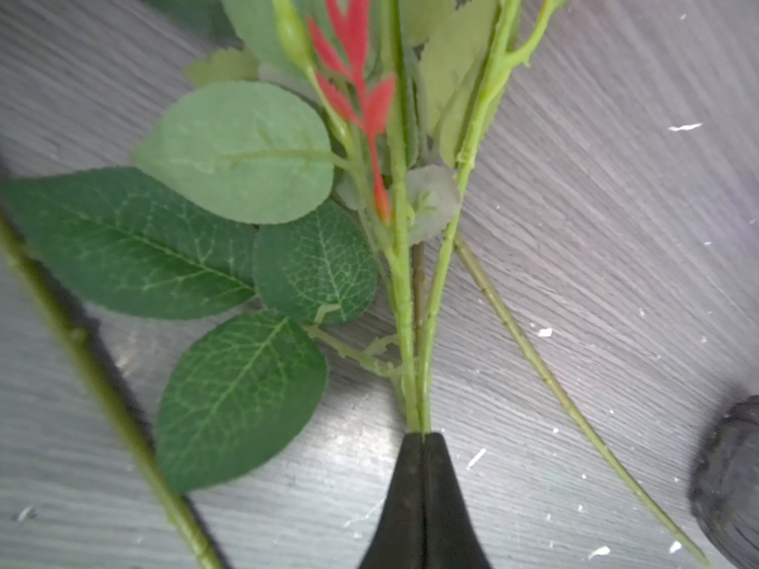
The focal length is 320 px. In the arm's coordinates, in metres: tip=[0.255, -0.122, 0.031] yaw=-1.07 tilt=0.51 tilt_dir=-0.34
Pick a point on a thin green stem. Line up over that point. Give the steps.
Thin green stem: at (71, 336)
Going straight down, the gripper lands at: (391, 412)
Gap right in the picture ≈ -0.083 m
Gap up in the picture ≈ 0.038 m
Picture right, in the arm's axes = (cos(yaw), sin(yaw)) = (cos(-1.07), sin(-1.07)) = (0.480, -0.877)
Picture up, in the arm's axes = (-sin(yaw), cos(yaw)) = (0.877, 0.480)
Move = gap right × picture right + gap up × picture up = -0.083 × (0.480, -0.877) + 0.038 × (0.877, 0.480) = (-0.007, 0.091) m
Target = tip + move = (0.255, -0.122) + (-0.007, 0.091) = (0.248, -0.031) m
Length of the move = √((-0.007)² + 0.091²) = 0.091 m
Lined up before moving (within 0.02 m)? 0.091 ≥ 0.02, so no
